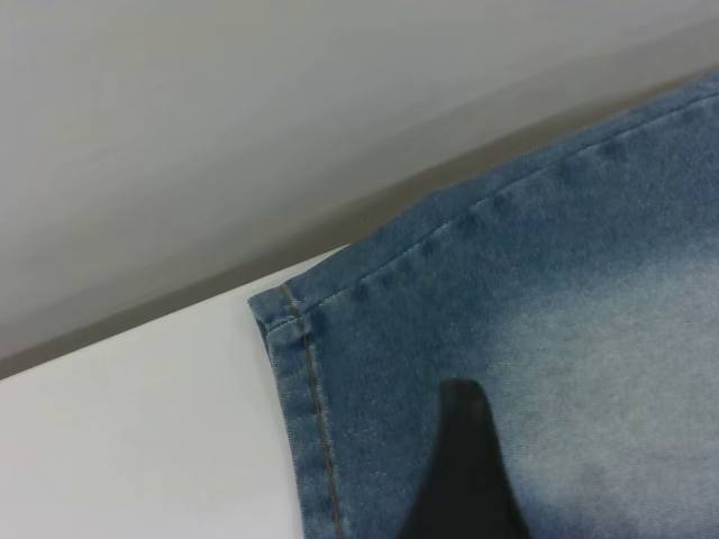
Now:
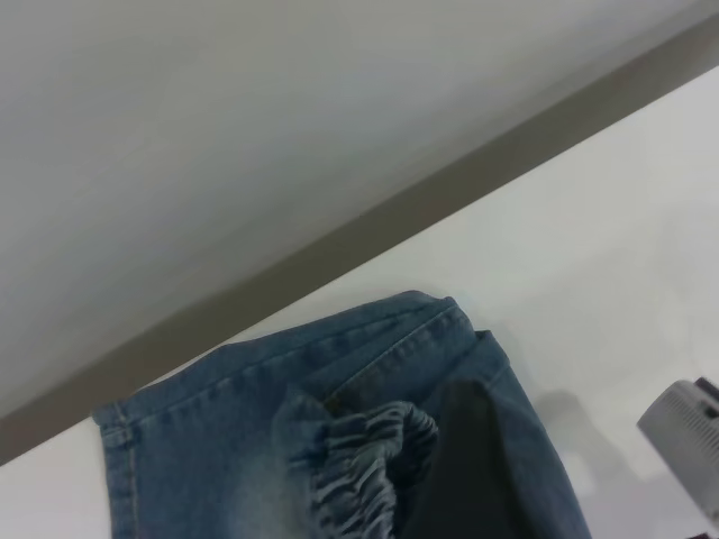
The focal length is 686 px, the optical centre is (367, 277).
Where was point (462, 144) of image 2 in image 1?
out of view
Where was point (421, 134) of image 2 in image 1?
out of view
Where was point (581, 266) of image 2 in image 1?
out of view
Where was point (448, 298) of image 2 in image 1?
out of view
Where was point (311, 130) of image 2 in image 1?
out of view
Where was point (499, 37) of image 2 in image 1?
out of view
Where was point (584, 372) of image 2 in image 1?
out of view
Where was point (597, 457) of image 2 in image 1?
out of view
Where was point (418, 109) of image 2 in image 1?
out of view
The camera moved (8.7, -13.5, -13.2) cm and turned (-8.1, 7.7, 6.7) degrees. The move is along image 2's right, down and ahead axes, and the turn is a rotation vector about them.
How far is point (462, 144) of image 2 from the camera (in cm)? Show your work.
In image 1: out of view, so can't triangulate
Estimated depth ≈ 52.8 cm
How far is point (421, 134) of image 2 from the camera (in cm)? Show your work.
In image 1: out of view, so can't triangulate
Estimated depth ≈ 49.9 cm
